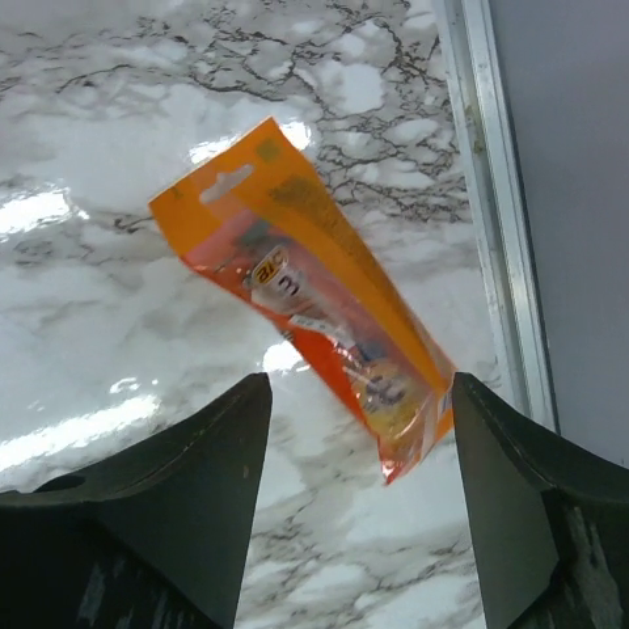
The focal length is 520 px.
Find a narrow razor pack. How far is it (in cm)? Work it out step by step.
Location: (312, 308)
Edge pixels: (207, 162), (432, 445)
Span in pixels = √((432 − 207)² + (445 − 162)²) = 362 px
Actual span ≈ 16.4 cm
Distance = focal length × actual span ÷ span in pixels = 520 × 16.4 ÷ 362 = 23.6 cm
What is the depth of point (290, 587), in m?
0.283
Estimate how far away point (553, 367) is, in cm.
30.5
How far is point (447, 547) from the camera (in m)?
0.305
